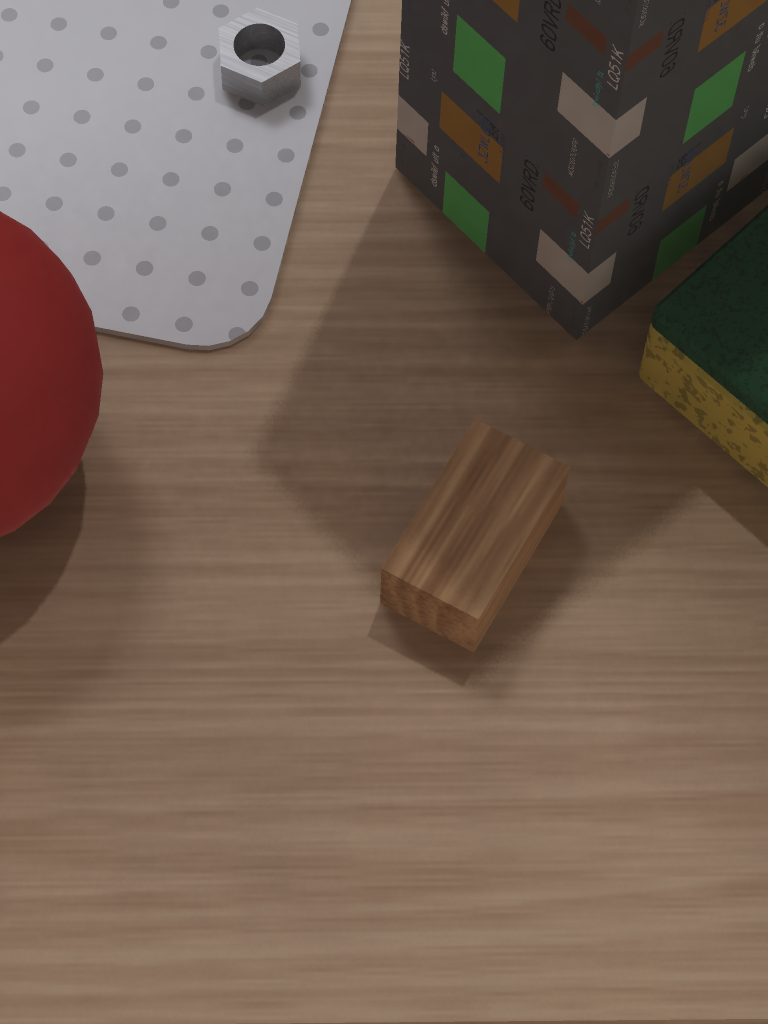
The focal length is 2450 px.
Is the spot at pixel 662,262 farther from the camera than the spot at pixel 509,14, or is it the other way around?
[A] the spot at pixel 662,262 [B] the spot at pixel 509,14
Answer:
[A]
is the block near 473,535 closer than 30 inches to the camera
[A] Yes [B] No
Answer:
[A]
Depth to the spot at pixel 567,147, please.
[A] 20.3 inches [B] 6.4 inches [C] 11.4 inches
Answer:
[A]
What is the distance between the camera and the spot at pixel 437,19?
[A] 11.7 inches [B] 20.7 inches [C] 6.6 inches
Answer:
[B]
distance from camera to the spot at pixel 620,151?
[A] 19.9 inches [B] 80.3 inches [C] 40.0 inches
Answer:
[A]
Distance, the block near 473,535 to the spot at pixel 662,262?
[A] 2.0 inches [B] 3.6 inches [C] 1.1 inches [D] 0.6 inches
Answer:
[B]
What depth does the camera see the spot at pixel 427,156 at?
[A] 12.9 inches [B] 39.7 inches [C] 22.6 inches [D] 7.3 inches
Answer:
[C]
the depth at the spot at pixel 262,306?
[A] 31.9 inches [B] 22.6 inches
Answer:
[B]
